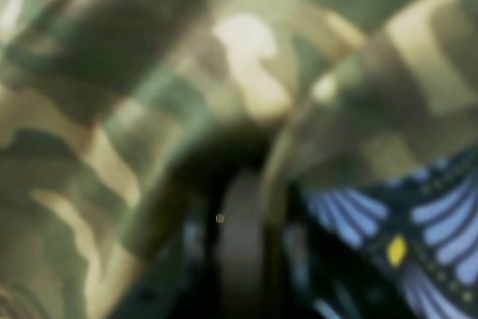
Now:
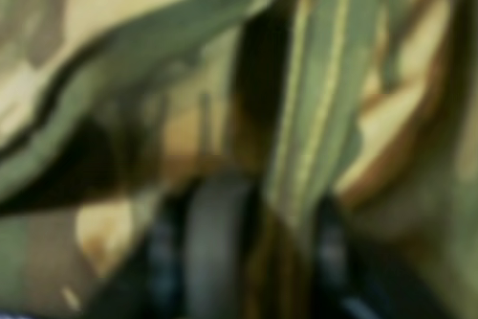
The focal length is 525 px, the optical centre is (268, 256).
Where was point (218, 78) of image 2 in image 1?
out of view
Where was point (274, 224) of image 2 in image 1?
moved
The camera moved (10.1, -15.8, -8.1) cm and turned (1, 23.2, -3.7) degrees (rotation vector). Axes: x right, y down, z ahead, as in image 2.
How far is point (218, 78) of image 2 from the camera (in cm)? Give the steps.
In image 1: out of view, so can't triangulate
Depth ≈ 10.7 cm
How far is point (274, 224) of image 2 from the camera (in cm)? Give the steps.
In image 1: it moved, so can't triangulate
Depth ≈ 10.1 cm
